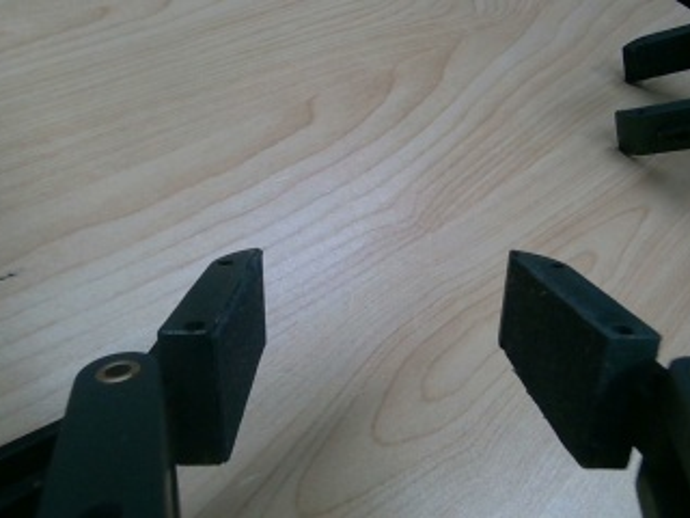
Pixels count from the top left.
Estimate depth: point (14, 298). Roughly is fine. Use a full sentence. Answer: Point (14, 298) sits 0.14 metres from the camera.
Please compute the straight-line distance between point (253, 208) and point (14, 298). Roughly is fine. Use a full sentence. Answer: The segment joining point (253, 208) and point (14, 298) has a length of 0.08 metres.
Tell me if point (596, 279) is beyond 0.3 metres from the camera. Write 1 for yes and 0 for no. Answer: 0
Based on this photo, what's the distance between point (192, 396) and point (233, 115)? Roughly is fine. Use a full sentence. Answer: In the real scene, point (192, 396) and point (233, 115) are separated by 0.15 metres, point to point.
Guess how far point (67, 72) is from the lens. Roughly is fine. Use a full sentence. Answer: In camera coordinates, point (67, 72) has a depth of 0.19 metres.
